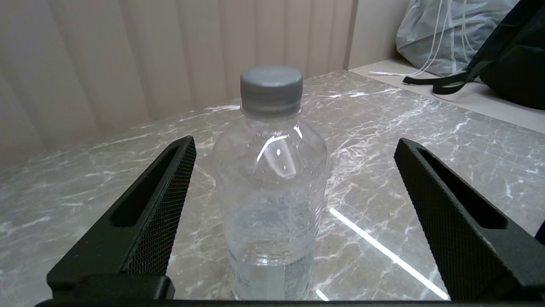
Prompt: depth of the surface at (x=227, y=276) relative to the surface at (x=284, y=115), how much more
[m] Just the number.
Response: 0.105

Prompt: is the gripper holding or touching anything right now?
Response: no, nothing, the fingers are open

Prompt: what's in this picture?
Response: a clear plastic bottle with a grey cap stands on a marbled grey surface between two black gripper fingers, with a grey drawstring bag and something black with a strap in the background.

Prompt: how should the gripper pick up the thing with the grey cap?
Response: close gently around the middle of its body and keep it upright, since the thin plastic could get squashed.

